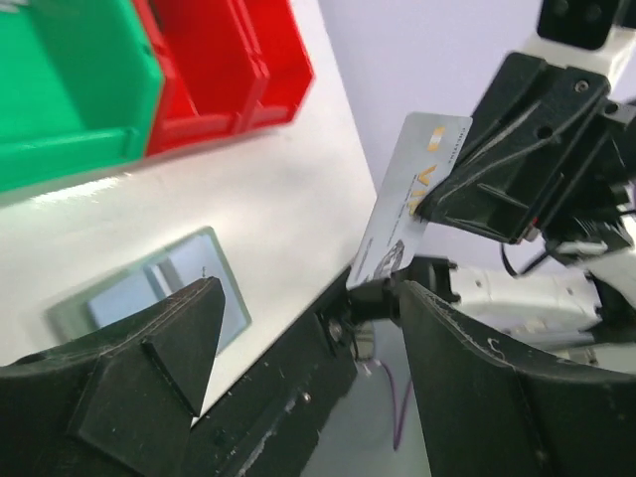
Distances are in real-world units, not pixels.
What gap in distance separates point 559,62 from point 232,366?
0.335 metres

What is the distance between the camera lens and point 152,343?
0.291 feet

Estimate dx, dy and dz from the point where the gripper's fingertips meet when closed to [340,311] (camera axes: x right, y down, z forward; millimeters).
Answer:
(30, 80, 391)

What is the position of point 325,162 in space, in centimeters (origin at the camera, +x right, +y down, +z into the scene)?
(0.5, -12.4, 60.3)

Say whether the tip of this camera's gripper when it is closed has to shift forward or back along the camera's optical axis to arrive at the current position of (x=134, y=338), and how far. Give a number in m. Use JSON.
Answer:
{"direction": "back", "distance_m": 0.064}

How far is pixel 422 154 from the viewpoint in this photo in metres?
0.168

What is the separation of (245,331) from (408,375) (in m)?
0.465

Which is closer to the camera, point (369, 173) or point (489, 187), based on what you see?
point (489, 187)

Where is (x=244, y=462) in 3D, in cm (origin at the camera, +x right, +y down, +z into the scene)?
(-6.8, 19.5, 34.1)

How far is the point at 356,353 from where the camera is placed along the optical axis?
56.3 cm

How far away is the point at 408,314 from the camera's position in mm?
131

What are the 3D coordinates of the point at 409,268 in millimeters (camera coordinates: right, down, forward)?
(113, 34, 504)

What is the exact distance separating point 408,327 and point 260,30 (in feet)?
1.357

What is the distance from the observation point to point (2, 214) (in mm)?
219

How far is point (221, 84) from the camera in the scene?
13.77 inches

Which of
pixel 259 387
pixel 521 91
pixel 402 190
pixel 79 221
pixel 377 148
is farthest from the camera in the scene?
pixel 377 148

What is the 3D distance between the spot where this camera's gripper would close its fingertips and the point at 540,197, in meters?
0.154

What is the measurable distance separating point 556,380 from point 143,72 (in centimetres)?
26.2

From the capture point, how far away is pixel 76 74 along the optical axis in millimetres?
254

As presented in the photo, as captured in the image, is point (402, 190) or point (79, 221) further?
point (79, 221)

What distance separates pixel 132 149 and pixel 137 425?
0.728 feet

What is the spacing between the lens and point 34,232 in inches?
9.10

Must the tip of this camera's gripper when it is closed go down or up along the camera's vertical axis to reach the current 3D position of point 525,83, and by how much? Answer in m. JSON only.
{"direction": "up", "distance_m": 0.105}

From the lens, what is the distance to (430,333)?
104 mm

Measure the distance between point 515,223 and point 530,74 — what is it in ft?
0.277

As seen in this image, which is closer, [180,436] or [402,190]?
[180,436]

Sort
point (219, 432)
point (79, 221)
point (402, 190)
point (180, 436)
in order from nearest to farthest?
point (180, 436), point (402, 190), point (79, 221), point (219, 432)
